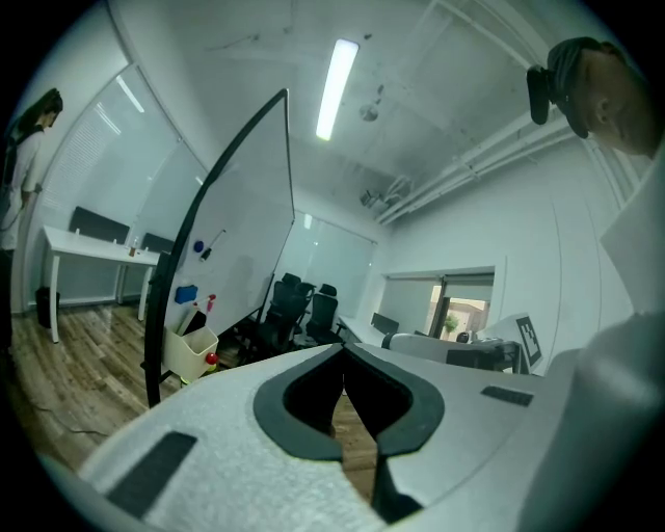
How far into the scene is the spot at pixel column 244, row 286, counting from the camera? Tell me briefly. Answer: Maybe 0.75 m.
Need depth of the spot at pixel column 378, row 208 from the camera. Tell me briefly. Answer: Estimated at 3.20 m.
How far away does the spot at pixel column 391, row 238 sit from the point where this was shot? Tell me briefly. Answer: Close to 3.35 m.
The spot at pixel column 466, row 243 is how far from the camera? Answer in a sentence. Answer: I'd say 1.57 m.
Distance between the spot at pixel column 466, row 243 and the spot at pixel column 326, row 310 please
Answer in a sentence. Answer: They're about 2.34 m apart.
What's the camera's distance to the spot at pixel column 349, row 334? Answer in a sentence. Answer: I'd estimate 2.31 m.
